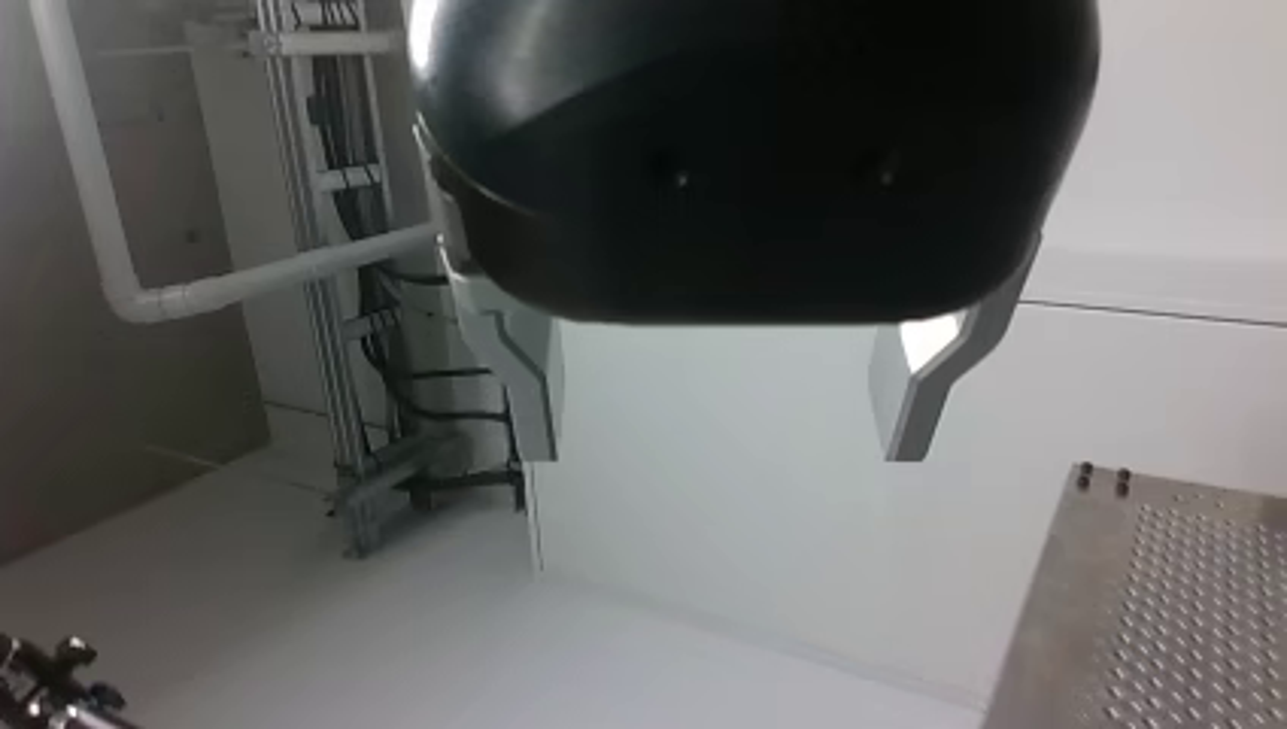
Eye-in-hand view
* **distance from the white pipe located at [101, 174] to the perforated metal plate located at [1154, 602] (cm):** 160
